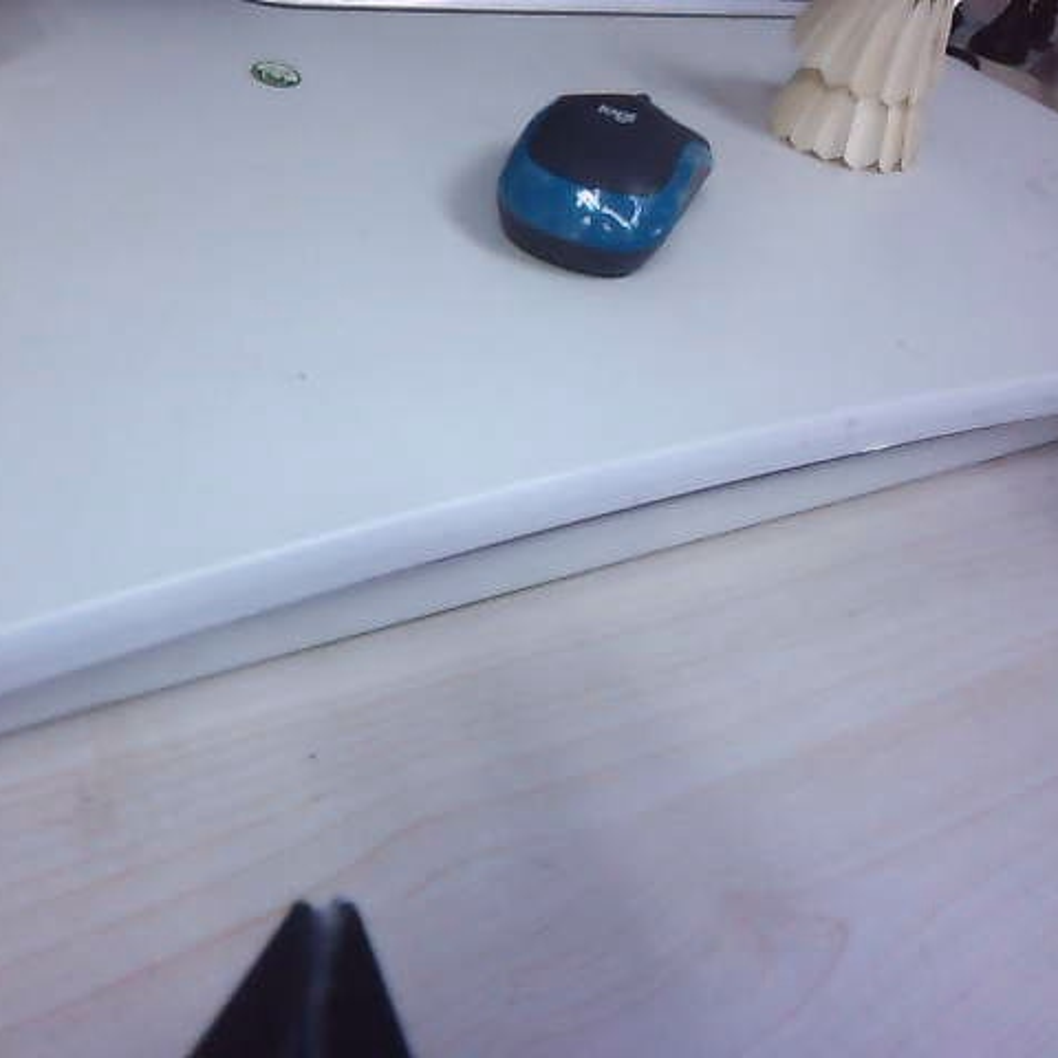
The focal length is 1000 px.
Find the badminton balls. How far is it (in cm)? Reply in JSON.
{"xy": [867, 82], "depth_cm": 37.8}
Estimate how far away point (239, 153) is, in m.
0.324
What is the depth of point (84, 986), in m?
0.193
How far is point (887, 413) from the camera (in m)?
0.278
